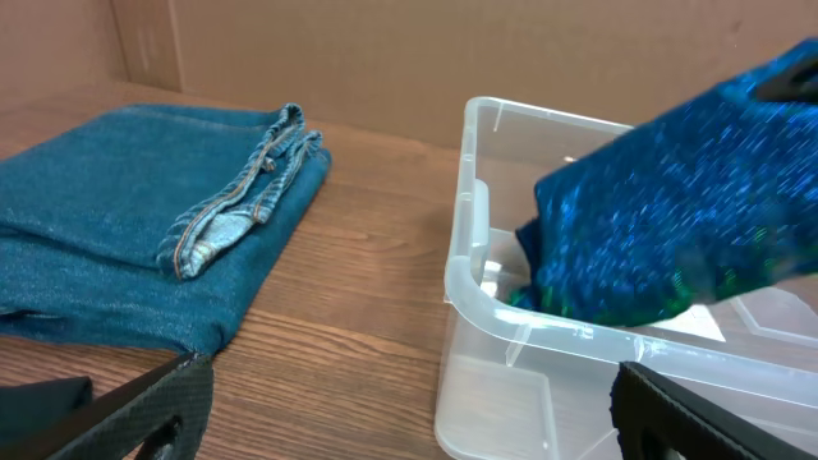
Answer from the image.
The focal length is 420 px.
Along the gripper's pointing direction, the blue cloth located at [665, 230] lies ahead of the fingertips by 0.15 m.
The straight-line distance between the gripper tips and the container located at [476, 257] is 0.10 m.
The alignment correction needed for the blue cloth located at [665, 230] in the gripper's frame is 0.15 m right and 0.03 m down.
